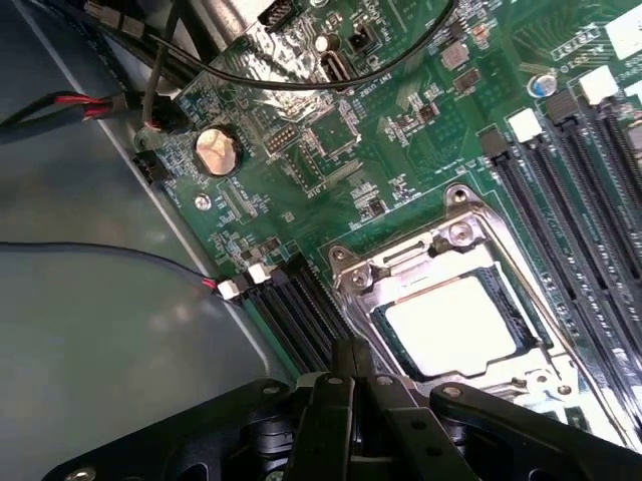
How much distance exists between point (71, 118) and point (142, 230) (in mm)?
56

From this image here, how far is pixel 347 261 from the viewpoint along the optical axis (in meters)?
0.175

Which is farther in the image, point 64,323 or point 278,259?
point 278,259

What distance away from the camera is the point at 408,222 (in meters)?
0.160

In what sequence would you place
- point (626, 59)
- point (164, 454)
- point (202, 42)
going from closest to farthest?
point (164, 454)
point (626, 59)
point (202, 42)

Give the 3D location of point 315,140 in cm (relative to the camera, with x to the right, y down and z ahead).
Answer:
(-0.2, -4.2, 16.1)

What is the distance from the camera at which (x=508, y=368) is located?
162mm

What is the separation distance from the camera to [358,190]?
0.162m

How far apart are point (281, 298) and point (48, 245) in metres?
0.096

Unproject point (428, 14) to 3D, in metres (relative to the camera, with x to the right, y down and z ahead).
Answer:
(0.036, -0.077, 0.131)

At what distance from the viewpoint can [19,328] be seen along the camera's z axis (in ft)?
0.406

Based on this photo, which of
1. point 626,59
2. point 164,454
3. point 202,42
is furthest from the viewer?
point 202,42

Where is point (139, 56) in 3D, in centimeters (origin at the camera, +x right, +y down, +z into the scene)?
(-8.1, -8.4, 17.4)

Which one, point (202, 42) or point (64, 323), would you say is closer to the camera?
point (64, 323)

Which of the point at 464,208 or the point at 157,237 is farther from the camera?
the point at 157,237

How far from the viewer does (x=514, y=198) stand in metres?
0.142

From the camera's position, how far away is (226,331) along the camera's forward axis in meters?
0.194

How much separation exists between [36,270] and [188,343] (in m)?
0.065

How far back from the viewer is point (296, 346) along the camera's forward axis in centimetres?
19.8

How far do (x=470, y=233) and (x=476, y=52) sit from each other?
63mm

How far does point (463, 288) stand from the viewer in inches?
6.10

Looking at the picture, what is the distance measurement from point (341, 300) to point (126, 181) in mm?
113

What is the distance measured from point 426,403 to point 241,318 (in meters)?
0.121
